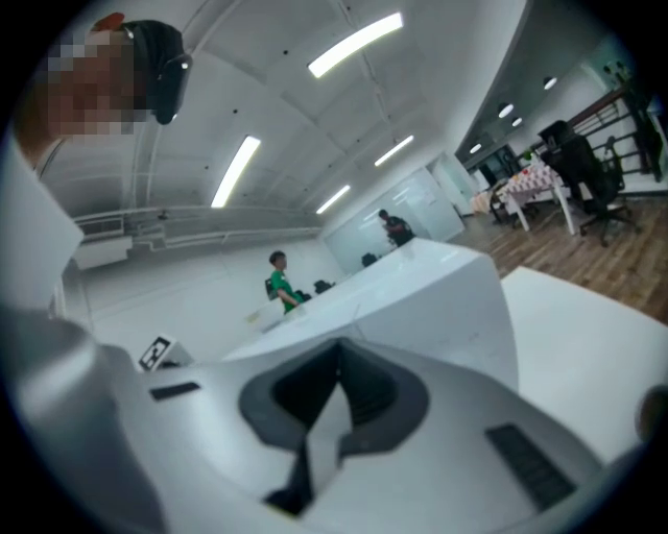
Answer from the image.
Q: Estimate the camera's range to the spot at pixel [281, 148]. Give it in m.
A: 2.758 m
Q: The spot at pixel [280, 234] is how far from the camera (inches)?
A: 170.9 in
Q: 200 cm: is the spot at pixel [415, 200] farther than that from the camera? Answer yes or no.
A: Yes
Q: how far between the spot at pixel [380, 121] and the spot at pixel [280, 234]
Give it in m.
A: 4.248 m
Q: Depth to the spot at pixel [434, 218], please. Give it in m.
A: 4.326 m
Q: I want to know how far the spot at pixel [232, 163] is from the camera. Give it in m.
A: 1.510 m
